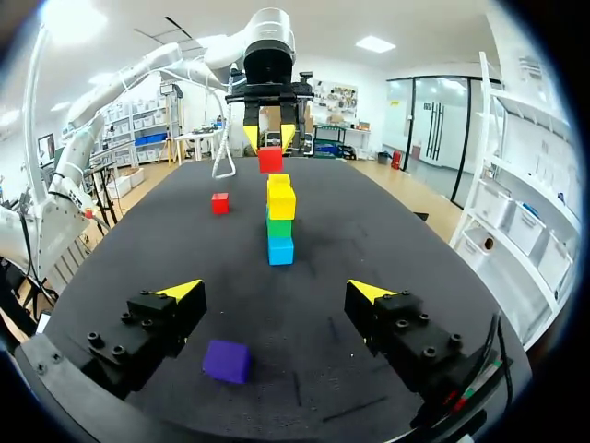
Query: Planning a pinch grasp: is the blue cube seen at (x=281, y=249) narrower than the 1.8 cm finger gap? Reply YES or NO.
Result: NO
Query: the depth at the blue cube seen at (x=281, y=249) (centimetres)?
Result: About 23.7 cm
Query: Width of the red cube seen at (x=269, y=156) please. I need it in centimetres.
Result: About 3.0 cm
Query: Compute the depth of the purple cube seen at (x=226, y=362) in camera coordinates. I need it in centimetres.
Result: About 10.8 cm
